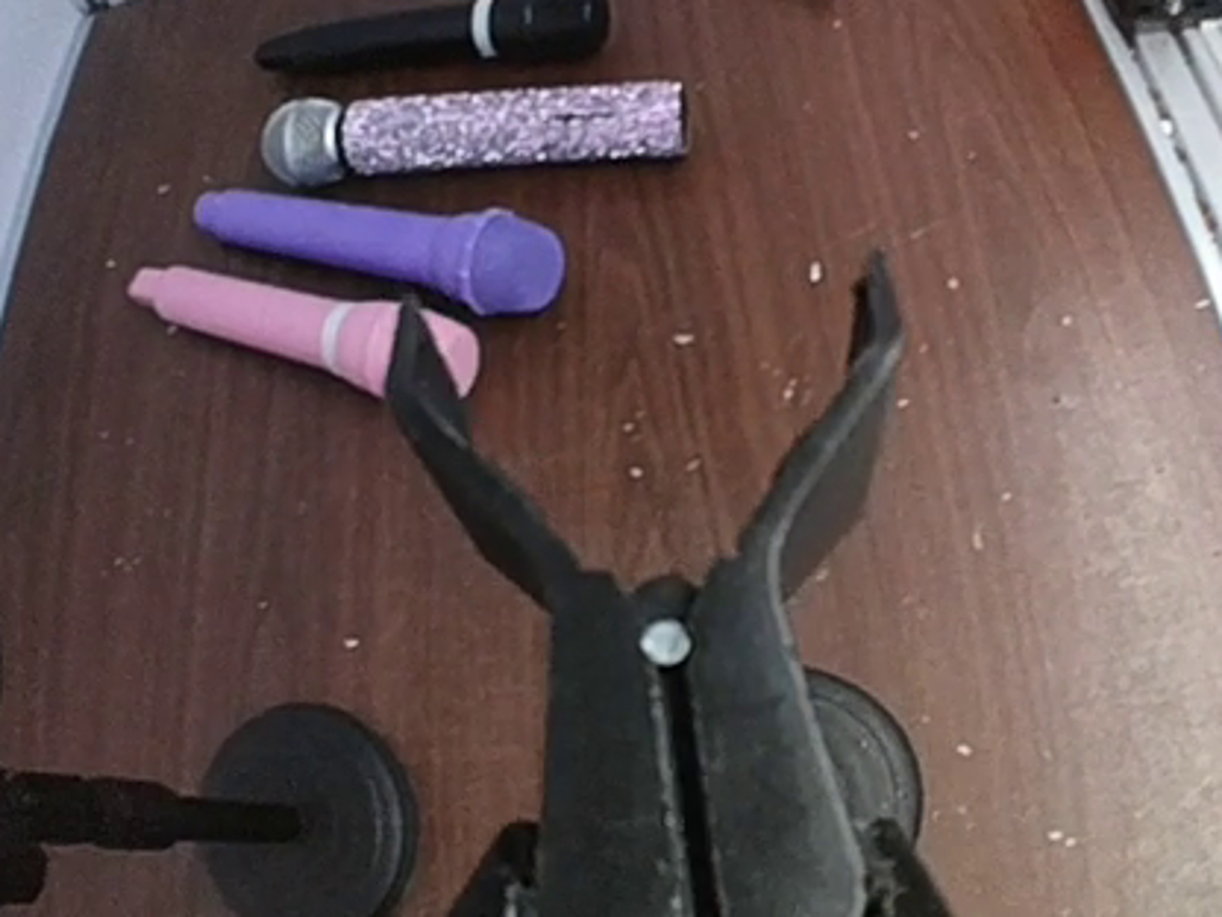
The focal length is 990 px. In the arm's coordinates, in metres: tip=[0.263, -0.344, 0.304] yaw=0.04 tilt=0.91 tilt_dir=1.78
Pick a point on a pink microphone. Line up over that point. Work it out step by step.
Pink microphone: at (339, 336)
Going straight down, the gripper lands at: (698, 873)
Offset right in the picture ≈ -0.224 m
Offset up in the picture ≈ 0.216 m
Picture right, in the arm's axes = (cos(yaw), sin(yaw)) = (cos(0.04), sin(0.04)) = (0.999, 0.040)
Picture up, in the arm's axes = (-sin(yaw), cos(yaw)) = (-0.040, 0.999)
Move = offset right × picture right + offset up × picture up = -0.224 × (0.999, 0.040) + 0.216 × (-0.040, 0.999) = (-0.232, 0.207) m
Goal = tip + move = (0.263, -0.344) + (-0.232, 0.207) = (0.031, -0.137) m
Distance to move = √((-0.232)² + 0.207²) = 0.311 m
Already lined up (within 0.02 m)? 0.311 ≥ 0.02, so no
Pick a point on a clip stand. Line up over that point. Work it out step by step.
Clip stand: at (304, 821)
Going straight down, the gripper lands at: (698, 873)
Offset right in the picture ≈ -0.225 m
Offset up in the picture ≈ -0.004 m
Picture right, in the arm's axes = (cos(yaw), sin(yaw)) = (cos(0.04), sin(0.04)) = (0.999, 0.040)
Picture up, in the arm's axes = (-sin(yaw), cos(yaw)) = (-0.040, 0.999)
Move = offset right × picture right + offset up × picture up = -0.225 × (0.999, 0.040) + (-0.004) × (-0.040, 0.999) = (-0.225, -0.013) m
Goal = tip + move = (0.263, -0.344) + (-0.225, -0.013) = (0.038, -0.357) m
Distance to move = √((-0.225)² + (-0.013)²) = 0.225 m
Already lined up (within 0.02 m)? 0.225 ≥ 0.02, so no
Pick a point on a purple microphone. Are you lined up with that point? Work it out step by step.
Purple microphone: at (494, 257)
Going straight down, the gripper lands at: (698, 873)
Offset right in the picture ≈ -0.146 m
Offset up in the picture ≈ 0.248 m
Picture right, in the arm's axes = (cos(yaw), sin(yaw)) = (cos(0.04), sin(0.04)) = (0.999, 0.040)
Picture up, in the arm's axes = (-sin(yaw), cos(yaw)) = (-0.040, 0.999)
Move = offset right × picture right + offset up × picture up = -0.146 × (0.999, 0.040) + 0.248 × (-0.040, 0.999) = (-0.156, 0.242) m
Goal = tip + move = (0.263, -0.344) + (-0.156, 0.242) = (0.107, -0.102) m
Distance to move = √((-0.156)² + 0.242²) = 0.288 m
Lined up (within 0.02 m)? 0.288 ≥ 0.02, so no
